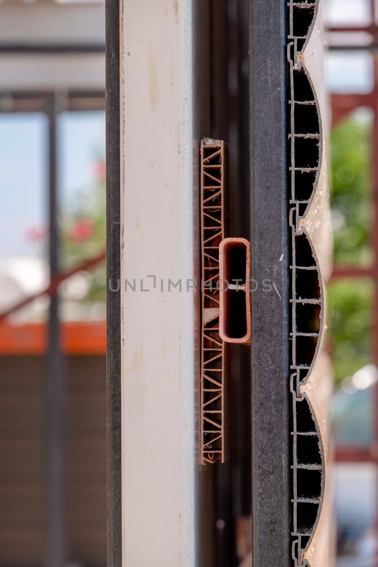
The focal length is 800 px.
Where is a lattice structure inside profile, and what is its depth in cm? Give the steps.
Pixel: (212, 302)
Opposite edges: (212, 140), (212, 460)
Apparent size = 460 − 140 = 320 px
Real size ≈ 20.0 cm
Distance = focal length × real size ÷ apparent size = 800 × 20.0 ÷ 320 = 50.0 cm
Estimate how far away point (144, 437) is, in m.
0.495
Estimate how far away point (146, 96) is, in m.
0.495
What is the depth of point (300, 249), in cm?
49.6
